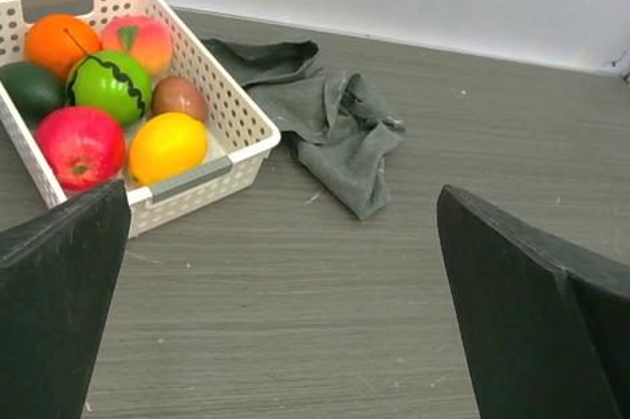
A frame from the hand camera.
If you stood opposite the camera facing the lens, which side is the yellow fruit seen at x=169, y=145 on, left or right?

Right

Do you disagree or agree: the gripper isn't to the right of the yellow fruit seen at x=169, y=145 in the wrist camera image.

Disagree

